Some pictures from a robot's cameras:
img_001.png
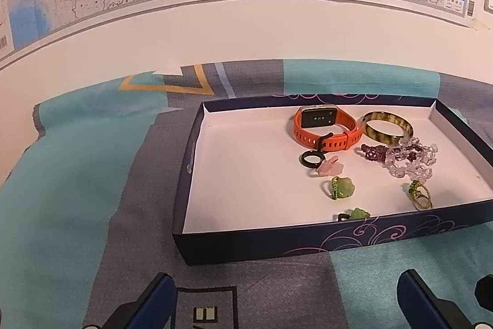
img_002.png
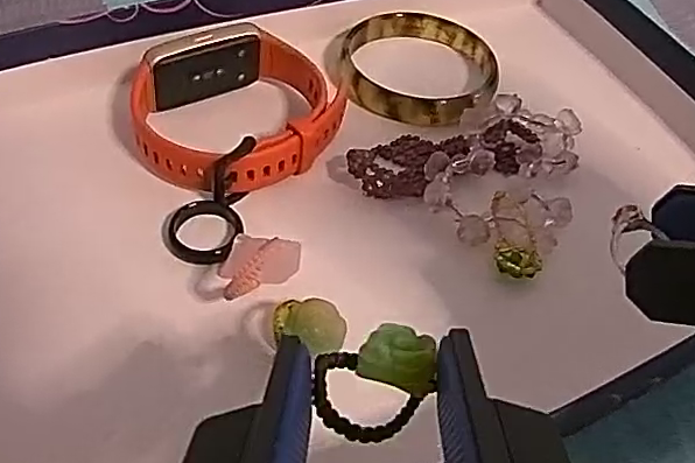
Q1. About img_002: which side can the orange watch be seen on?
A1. Left.

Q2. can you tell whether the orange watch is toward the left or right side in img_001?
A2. Right.

